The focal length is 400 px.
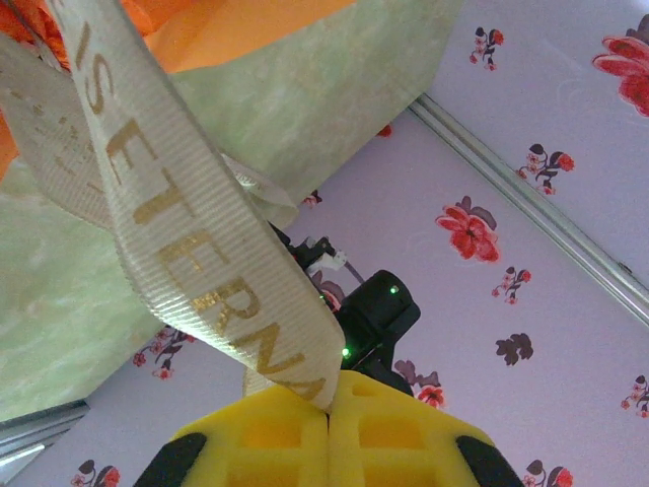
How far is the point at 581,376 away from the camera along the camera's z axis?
1.987ft

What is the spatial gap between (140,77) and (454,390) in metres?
0.650

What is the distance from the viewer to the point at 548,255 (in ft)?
2.092

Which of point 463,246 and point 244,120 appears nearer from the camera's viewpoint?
point 244,120

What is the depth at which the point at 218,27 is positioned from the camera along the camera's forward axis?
0.458ft

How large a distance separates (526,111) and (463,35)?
0.129 meters

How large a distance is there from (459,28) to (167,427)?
707 mm

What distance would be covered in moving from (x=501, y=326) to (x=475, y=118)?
12.92 inches

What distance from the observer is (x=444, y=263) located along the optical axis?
0.646 meters

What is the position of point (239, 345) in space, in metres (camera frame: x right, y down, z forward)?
(-0.014, 0.016, 0.064)

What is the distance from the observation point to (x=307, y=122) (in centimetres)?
41.9

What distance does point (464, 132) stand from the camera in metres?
0.655

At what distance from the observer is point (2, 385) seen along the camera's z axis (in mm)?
367

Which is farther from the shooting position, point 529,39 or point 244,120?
point 529,39

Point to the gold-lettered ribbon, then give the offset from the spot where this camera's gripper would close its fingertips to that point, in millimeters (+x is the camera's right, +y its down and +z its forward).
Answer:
(192, 234), offset (-21, -31, -36)

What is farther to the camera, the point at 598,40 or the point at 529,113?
the point at 529,113

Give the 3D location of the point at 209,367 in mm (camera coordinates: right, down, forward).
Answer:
(-182, 196, 626)

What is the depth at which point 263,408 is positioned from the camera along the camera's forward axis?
0.072m
